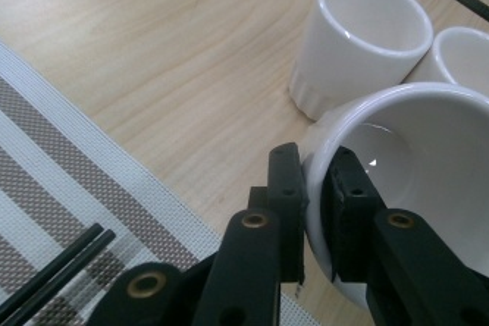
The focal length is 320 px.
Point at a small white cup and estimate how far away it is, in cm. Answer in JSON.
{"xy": [369, 30], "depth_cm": 19.1}
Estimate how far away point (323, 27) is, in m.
0.15
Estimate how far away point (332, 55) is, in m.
0.15
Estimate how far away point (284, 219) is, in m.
0.08
